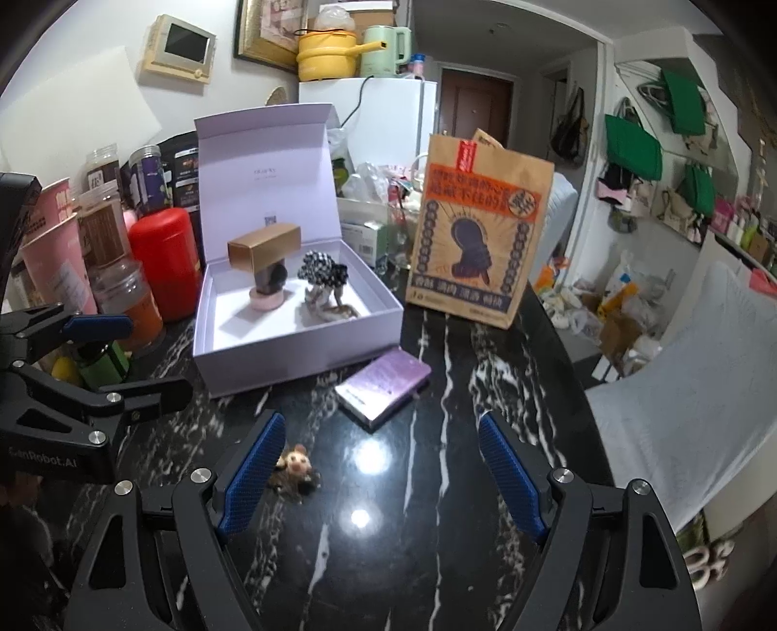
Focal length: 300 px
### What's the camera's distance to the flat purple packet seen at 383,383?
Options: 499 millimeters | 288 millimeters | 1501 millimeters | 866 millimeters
288 millimeters

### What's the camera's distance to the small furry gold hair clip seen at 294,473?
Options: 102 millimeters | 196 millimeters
196 millimeters

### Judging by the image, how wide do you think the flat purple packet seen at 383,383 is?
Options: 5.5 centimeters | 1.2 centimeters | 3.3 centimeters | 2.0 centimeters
5.5 centimeters

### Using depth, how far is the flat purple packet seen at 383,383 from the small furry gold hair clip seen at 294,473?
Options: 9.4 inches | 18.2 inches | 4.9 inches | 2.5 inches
4.9 inches

